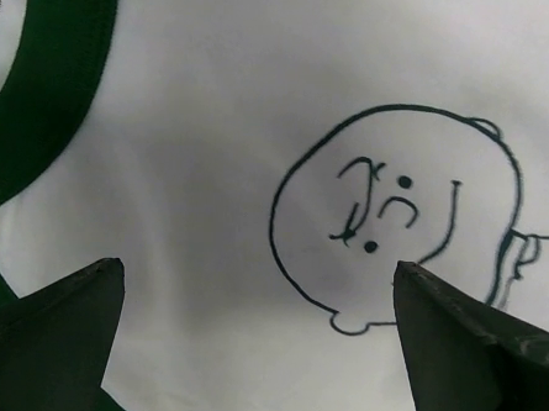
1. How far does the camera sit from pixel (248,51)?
148 mm or so.
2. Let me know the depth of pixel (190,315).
196 mm from the camera.
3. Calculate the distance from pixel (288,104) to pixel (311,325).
Around 92 mm.
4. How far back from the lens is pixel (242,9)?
About 142 mm.
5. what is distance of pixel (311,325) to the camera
Roughly 196 mm from the viewpoint.
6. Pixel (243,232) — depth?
It's roughly 177 mm from the lens.
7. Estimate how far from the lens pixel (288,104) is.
About 155 mm.
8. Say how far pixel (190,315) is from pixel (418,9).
It comes to 138 mm.
